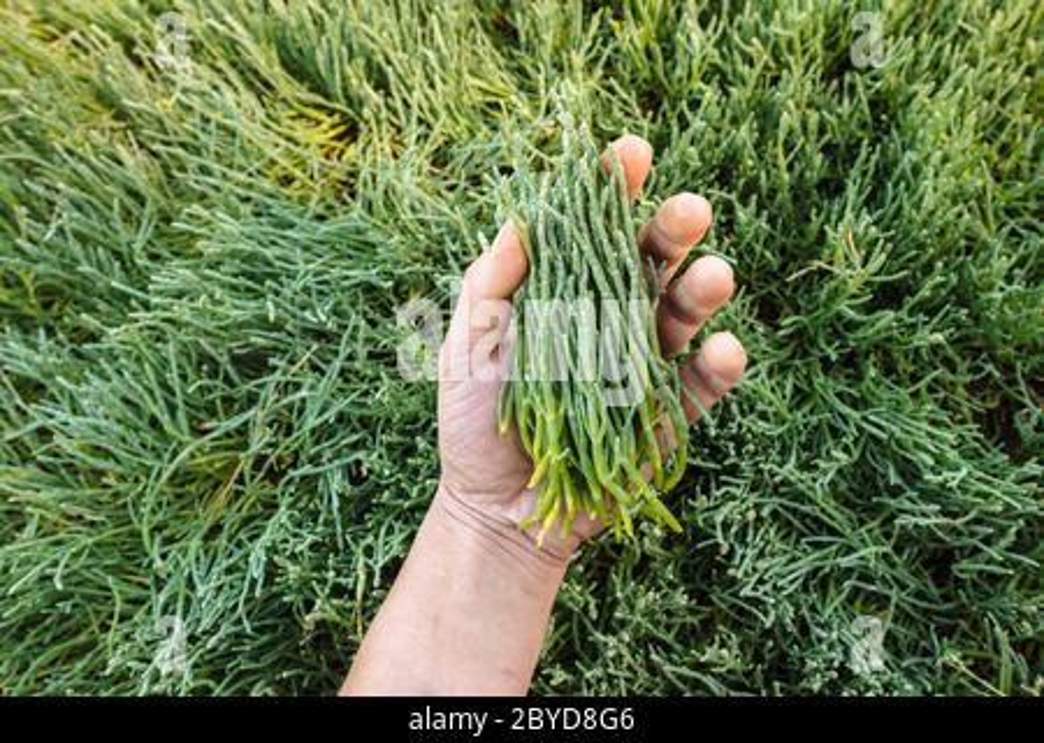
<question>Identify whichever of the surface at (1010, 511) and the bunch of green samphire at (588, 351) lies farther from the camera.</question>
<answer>It would be the surface at (1010, 511).</answer>
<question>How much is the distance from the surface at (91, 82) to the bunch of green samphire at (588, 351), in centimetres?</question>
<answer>approx 33.2cm</answer>
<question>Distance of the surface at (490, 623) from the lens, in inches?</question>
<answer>24.3in.</answer>
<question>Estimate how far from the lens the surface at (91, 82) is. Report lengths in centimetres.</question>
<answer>Maybe 73.3cm.</answer>
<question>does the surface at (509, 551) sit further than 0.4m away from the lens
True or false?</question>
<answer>true</answer>
